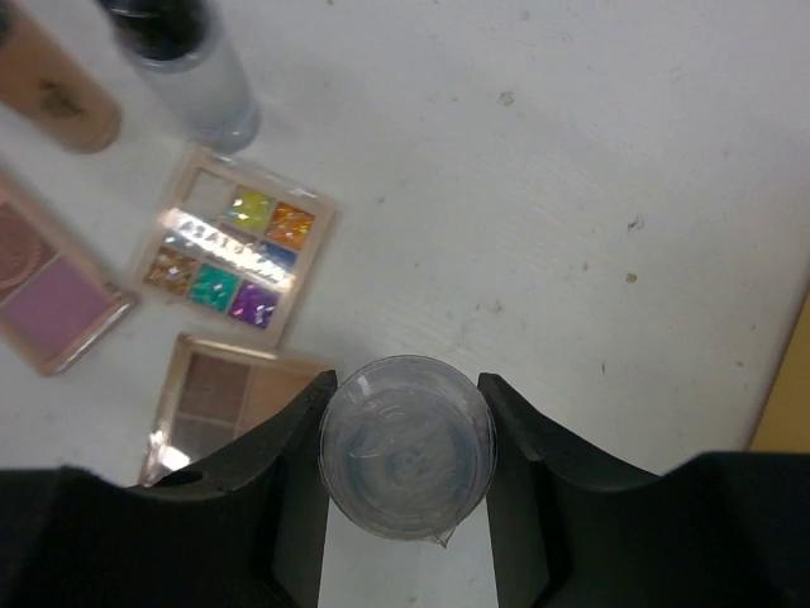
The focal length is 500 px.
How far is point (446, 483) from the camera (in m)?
0.091
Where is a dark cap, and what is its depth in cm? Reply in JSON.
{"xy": [162, 25], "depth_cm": 14.5}
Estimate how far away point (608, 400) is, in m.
0.236
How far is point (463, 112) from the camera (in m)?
0.242
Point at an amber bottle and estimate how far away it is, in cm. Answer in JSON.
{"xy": [51, 100], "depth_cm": 18.0}
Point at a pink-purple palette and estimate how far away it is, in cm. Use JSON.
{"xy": [51, 289], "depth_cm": 20.7}
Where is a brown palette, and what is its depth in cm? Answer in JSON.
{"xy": [218, 397], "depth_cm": 21.1}
